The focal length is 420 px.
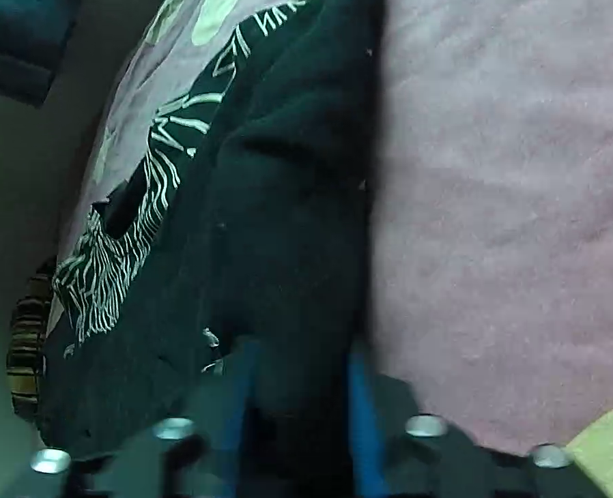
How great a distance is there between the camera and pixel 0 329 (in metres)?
1.02

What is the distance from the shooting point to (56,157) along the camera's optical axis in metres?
1.05

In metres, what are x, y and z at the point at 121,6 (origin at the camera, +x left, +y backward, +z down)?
(0.353, -0.659, -0.466)

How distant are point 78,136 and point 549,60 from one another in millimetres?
1145

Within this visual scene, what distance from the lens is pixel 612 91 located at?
8.0 cm

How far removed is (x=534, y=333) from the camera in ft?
0.29

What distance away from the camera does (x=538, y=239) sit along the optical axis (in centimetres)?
9.2

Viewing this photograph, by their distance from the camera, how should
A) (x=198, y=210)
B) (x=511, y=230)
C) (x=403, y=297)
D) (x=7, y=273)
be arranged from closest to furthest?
(x=511, y=230) → (x=403, y=297) → (x=198, y=210) → (x=7, y=273)

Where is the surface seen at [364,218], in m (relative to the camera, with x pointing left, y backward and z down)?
(-0.019, -0.138, -0.010)

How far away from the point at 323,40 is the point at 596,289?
0.12 metres

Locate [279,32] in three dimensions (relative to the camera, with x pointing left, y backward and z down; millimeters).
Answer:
(12, -179, -101)

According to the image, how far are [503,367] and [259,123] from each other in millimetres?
107

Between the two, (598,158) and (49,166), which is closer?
(598,158)

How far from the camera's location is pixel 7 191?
1.12 meters

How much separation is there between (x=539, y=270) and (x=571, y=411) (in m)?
0.04

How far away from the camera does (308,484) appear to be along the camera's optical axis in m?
0.11

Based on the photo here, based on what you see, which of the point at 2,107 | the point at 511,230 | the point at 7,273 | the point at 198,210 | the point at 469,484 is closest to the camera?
the point at 469,484

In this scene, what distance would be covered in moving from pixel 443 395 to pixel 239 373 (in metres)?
0.05

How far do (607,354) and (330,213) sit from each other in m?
0.09

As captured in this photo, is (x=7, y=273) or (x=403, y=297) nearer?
(x=403, y=297)

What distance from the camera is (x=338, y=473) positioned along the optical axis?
112mm

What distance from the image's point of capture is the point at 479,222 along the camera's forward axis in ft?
0.35

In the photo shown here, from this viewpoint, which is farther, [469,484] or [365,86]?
[365,86]
